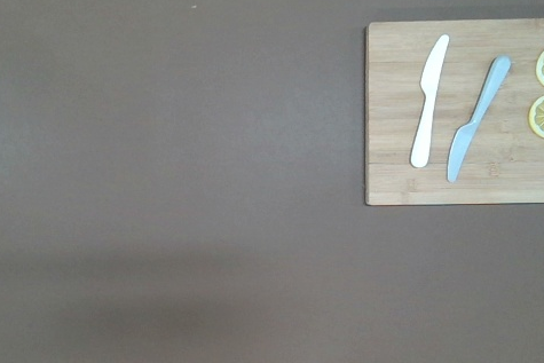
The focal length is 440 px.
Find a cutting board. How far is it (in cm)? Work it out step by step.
Position in the image: (511, 165)
Edges: (485, 21), (489, 203)
Span in pixels = √((489 − 485)² + (203 − 21)²) = 182 px
Actual span ≈ 23.8 cm
Distance from the camera = focal length × actual span ÷ span in pixels = 440 × 23.8 ÷ 182 = 57.5 cm
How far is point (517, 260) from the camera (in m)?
0.608
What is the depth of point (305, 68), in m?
0.592
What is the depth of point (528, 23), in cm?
56.9
